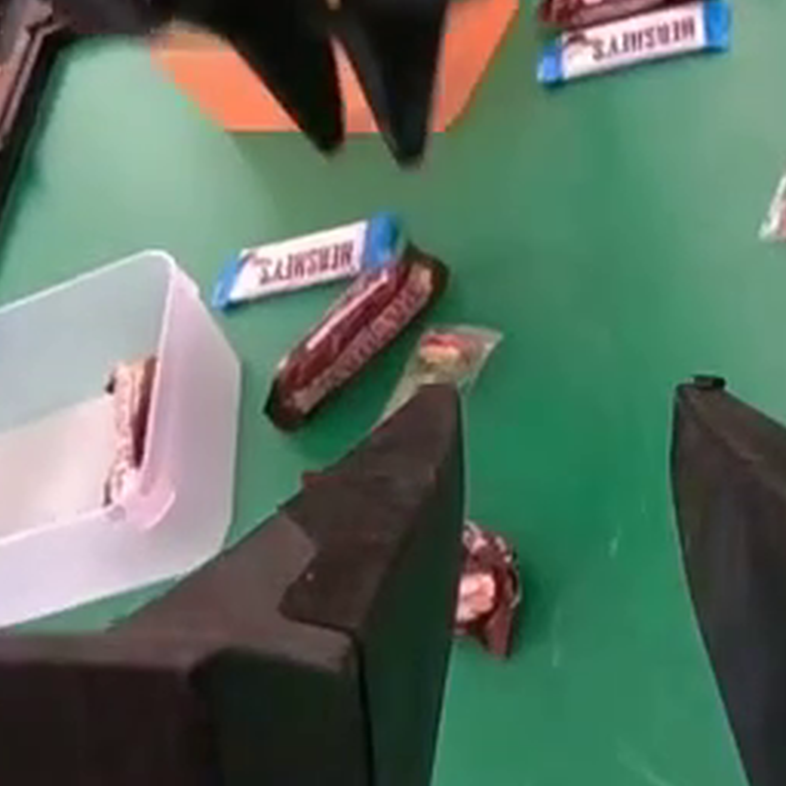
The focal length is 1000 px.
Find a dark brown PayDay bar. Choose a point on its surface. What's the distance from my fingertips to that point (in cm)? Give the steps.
Where the fingertips would meet: pixel (570, 426), depth ≈ 11.0 cm
Dark brown PayDay bar: pixel (385, 302), depth ≈ 41.5 cm
Forward = object depth - fingertip depth = 41.5 - 11.0 = 30.5 cm
Right of the fingertips ≈ -4.9 cm
Down from the fingertips ≈ 0.2 cm
Distance = √(forward² + right² + down²) = √(30.5² + (-4.9)² + 0.2²) = 30.9 cm
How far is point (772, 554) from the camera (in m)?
0.078
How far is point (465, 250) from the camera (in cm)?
45.0
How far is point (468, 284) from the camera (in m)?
0.437
